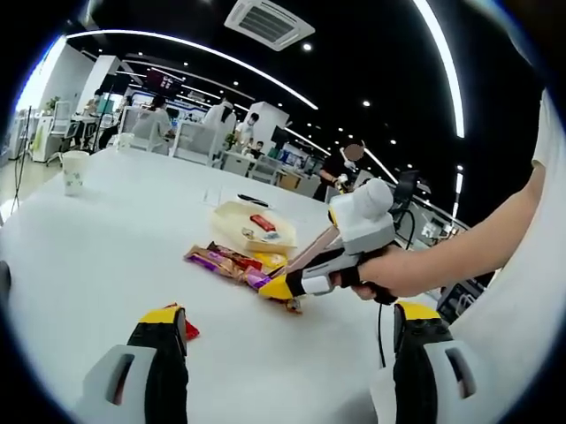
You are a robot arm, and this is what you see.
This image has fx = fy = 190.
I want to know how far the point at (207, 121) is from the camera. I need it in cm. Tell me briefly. Maybe 187.9 cm.
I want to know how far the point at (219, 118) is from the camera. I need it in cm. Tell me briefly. Maybe 187.2 cm.
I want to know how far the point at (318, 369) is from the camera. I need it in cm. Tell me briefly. Maybe 16.4 cm.
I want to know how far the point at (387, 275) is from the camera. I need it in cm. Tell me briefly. Maybe 18.4 cm.
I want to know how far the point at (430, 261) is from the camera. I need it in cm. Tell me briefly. Maybe 16.0 cm.
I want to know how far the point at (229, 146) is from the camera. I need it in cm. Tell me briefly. Maybe 286.1 cm.
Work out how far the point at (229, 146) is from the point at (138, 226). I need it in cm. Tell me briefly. That's roughly 297.7 cm.
